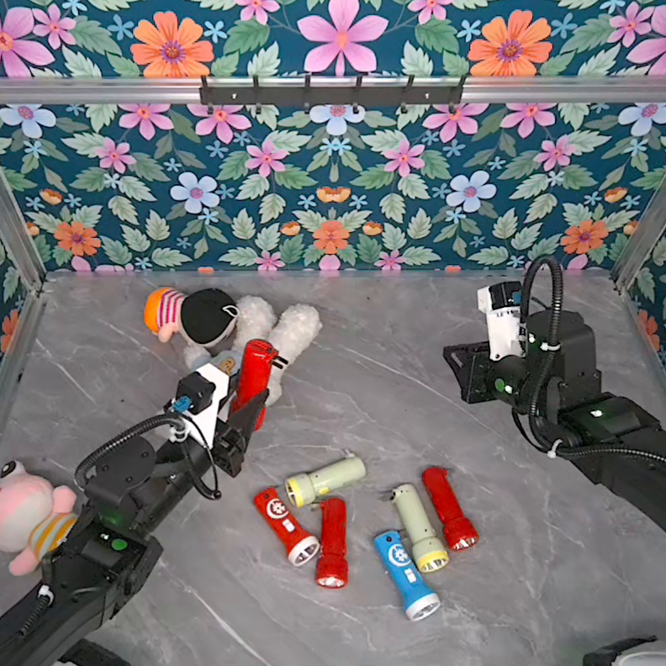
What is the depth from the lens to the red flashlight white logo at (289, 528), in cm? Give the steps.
Physical span ≈ 12.1 cm
Edge pixels: (266, 490), (312, 565)
Span in the image = √((312 − 266)² + (565 − 490)²) = 88 px
Focal length ≈ 620 px
Distance from the camera = focal length × physical span / span in the image = 620 × 12.1 / 88 = 85.2 cm
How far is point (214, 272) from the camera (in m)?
1.257
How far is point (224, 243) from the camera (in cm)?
120.1
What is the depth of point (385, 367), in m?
1.085
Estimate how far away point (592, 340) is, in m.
0.618
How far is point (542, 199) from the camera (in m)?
1.138
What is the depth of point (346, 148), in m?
1.051
